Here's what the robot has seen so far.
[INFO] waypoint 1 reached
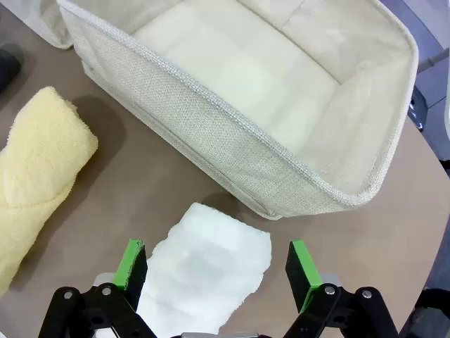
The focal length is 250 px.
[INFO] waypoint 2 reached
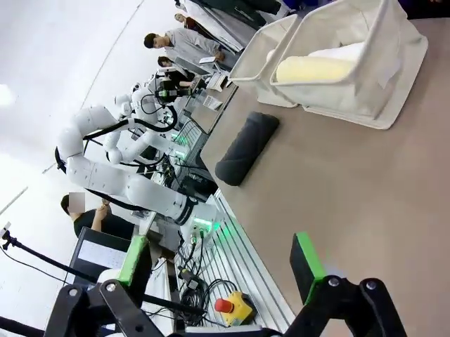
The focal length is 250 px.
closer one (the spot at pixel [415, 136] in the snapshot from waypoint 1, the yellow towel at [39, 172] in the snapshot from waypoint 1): the yellow towel at [39, 172] in the snapshot from waypoint 1
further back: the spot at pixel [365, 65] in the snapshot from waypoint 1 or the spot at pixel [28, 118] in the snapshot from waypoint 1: the spot at pixel [365, 65] in the snapshot from waypoint 1
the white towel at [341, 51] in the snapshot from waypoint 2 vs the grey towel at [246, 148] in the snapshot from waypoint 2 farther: the grey towel
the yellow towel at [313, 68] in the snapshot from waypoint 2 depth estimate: 40.2 centimetres
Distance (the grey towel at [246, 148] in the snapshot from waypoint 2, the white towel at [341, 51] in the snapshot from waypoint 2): 34.0 centimetres
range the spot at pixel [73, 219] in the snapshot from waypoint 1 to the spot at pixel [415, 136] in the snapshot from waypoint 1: 47.7 centimetres
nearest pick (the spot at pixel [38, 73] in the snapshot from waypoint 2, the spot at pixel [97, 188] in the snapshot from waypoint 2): the spot at pixel [97, 188] in the snapshot from waypoint 2
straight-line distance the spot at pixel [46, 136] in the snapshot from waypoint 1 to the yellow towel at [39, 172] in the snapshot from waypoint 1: 2.9 centimetres
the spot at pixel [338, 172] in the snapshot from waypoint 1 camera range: 18.5 centimetres
